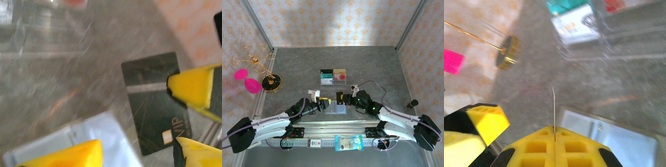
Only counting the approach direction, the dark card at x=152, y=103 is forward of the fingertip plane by 65 mm.
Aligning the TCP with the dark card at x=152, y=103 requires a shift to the right.
